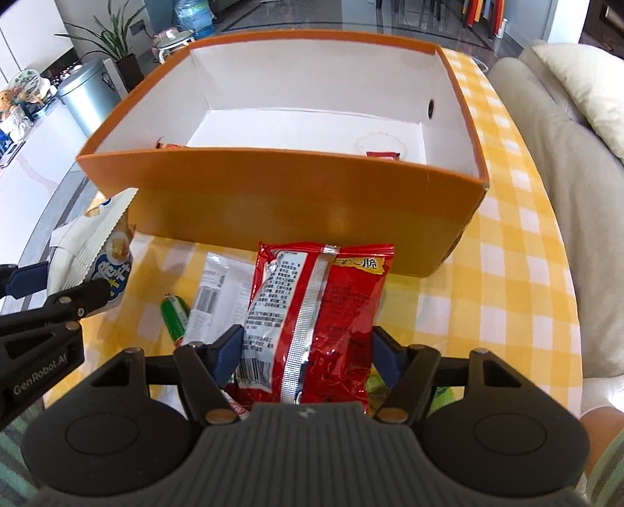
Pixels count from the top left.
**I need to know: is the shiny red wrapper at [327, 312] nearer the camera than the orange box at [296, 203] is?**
Yes.

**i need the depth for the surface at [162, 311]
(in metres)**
Around 0.210 m.

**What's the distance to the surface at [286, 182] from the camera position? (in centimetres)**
Its depth is about 16.0 cm.

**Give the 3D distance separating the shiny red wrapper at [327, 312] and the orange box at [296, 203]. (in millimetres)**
approx 75 mm

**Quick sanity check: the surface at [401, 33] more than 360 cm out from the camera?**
No.

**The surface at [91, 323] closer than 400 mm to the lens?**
Yes.

